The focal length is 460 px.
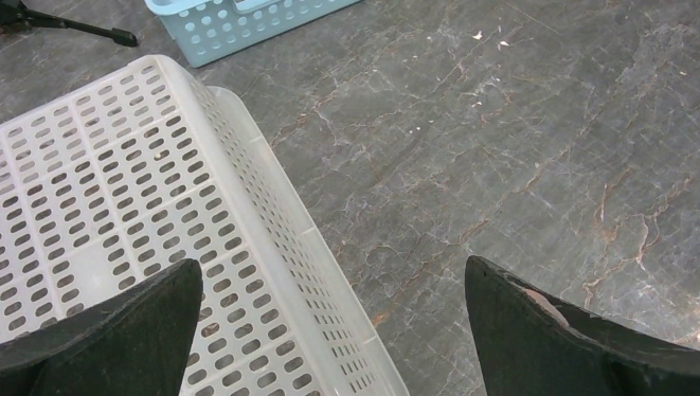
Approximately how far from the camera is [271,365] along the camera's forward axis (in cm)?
23.2

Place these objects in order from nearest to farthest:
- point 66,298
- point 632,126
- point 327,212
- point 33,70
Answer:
point 66,298
point 327,212
point 632,126
point 33,70

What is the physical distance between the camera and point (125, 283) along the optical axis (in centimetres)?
24.6

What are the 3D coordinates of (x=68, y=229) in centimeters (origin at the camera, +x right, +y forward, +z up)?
(-16.3, 25.7, -1.8)

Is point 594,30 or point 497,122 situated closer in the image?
point 497,122

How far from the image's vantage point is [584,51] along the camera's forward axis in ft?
1.417

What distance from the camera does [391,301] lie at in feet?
1.136

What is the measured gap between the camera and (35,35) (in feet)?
1.490

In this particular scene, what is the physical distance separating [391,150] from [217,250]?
19.0cm

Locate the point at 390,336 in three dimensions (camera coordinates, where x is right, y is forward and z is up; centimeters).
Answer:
(2.9, 33.6, -10.2)

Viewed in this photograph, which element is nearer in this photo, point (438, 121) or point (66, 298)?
point (66, 298)

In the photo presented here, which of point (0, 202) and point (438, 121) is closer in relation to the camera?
point (0, 202)

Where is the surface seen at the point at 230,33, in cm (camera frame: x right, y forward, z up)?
(-10.7, 40.8, 14.7)

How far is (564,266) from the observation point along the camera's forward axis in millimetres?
354

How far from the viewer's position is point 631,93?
413 mm

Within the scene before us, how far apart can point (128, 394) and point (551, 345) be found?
3.43 inches

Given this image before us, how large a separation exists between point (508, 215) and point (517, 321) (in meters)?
0.280

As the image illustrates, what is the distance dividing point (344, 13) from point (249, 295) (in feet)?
1.043

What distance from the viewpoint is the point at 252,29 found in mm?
416

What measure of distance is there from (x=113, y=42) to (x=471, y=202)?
375 mm

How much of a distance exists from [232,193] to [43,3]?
0.374m

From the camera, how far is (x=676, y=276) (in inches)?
13.75

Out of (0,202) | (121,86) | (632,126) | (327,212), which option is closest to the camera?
(0,202)
